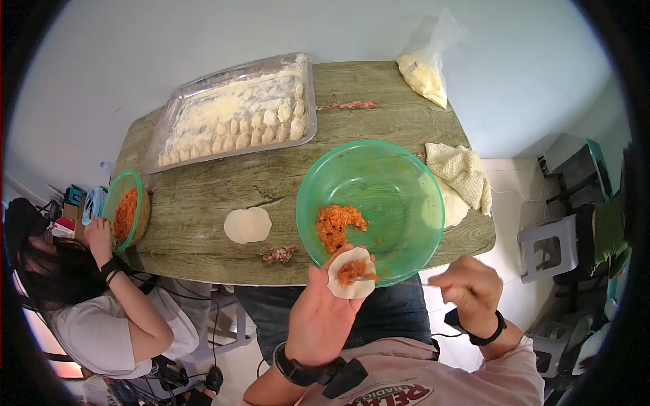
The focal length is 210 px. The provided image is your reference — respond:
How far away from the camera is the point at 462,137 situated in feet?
1.389

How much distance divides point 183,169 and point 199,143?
80 mm

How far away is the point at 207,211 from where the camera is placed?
1.343 feet

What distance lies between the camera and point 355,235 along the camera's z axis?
367 millimetres

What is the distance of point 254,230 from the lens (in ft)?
1.263

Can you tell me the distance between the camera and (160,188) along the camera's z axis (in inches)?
17.39

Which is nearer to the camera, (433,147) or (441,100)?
(433,147)

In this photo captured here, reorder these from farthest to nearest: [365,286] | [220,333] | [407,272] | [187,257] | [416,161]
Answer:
[220,333] → [187,257] → [416,161] → [407,272] → [365,286]

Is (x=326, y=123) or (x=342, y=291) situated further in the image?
(x=326, y=123)

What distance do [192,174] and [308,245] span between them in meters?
0.357

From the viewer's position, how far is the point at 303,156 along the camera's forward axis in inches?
16.97

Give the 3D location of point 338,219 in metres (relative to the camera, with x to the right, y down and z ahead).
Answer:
(0.030, 0.043, 0.355)

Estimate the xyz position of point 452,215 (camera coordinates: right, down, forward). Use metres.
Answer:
(0.264, 0.041, 0.357)

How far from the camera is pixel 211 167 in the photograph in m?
0.447

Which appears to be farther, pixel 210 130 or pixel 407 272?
pixel 210 130

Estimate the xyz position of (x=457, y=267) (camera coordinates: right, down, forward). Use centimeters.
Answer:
(14.0, 7.4, 17.0)

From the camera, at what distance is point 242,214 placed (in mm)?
401

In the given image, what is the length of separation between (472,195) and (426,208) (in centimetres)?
13.3

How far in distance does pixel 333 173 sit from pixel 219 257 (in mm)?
283

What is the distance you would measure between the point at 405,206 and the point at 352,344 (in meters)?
0.295

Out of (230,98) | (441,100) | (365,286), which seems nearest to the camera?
(365,286)

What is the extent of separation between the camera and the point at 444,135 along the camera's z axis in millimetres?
428

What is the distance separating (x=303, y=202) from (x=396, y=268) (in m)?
0.179
